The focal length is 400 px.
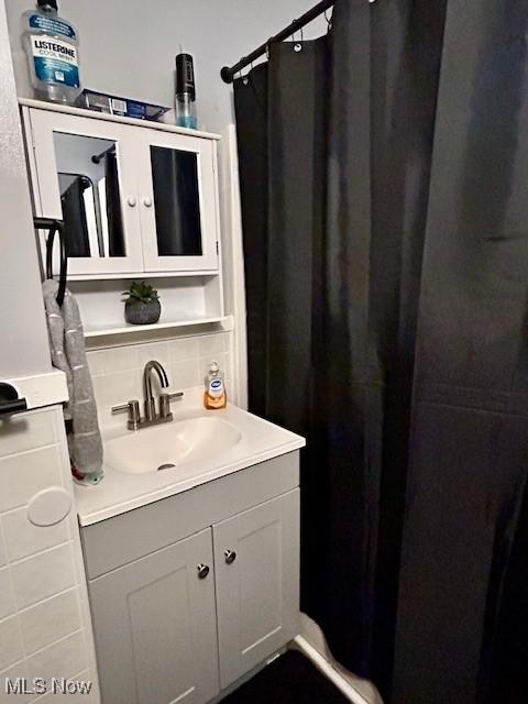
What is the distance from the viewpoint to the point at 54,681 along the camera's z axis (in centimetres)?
82

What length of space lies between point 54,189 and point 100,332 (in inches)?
15.3

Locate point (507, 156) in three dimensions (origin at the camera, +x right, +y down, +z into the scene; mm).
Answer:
(453, -363, 743)

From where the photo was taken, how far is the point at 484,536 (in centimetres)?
86

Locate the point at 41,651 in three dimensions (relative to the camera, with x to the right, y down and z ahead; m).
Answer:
(-0.45, 0.60, 0.80)

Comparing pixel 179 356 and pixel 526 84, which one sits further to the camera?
pixel 179 356

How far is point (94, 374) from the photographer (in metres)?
1.25

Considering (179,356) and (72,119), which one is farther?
(179,356)

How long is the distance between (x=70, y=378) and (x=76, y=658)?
596 millimetres

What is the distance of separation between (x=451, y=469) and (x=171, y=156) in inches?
44.9

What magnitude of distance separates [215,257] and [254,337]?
0.32m

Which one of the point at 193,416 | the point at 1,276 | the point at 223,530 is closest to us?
the point at 1,276

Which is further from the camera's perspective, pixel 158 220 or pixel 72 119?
pixel 158 220

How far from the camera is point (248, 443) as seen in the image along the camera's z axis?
117cm

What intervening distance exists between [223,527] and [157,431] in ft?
1.28

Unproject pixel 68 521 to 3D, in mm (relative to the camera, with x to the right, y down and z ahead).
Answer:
(-388, 338, 793)

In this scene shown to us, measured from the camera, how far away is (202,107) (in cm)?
138

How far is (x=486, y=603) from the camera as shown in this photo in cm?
88

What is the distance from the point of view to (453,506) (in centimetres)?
90

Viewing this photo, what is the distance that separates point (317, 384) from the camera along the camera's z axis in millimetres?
1233

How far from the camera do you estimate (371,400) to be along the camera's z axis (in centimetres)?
106

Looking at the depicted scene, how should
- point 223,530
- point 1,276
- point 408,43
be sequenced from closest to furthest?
point 1,276 < point 408,43 < point 223,530

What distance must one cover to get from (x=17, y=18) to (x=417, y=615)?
6.02ft
